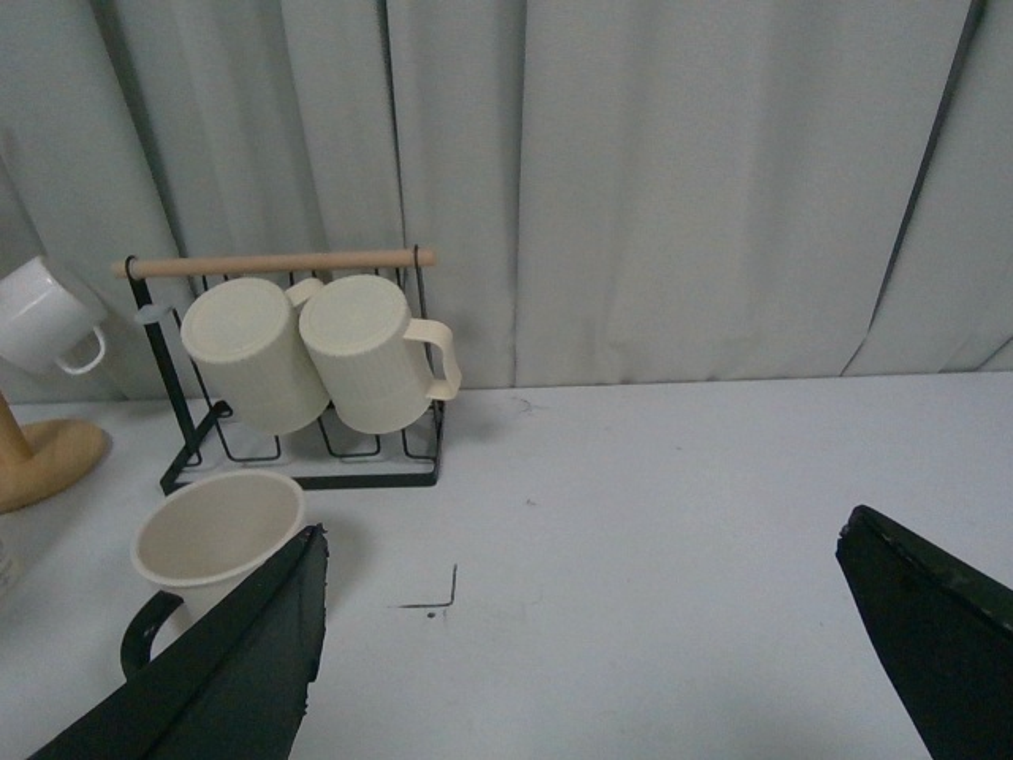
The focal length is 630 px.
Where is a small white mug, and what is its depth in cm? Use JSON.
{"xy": [241, 328], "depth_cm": 41.5}
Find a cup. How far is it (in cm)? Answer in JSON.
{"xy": [364, 339], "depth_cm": 41.1}
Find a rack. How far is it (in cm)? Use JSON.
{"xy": [413, 467], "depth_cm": 52.4}
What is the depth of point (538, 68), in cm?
45.3
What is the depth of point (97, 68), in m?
0.449
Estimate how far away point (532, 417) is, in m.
0.592
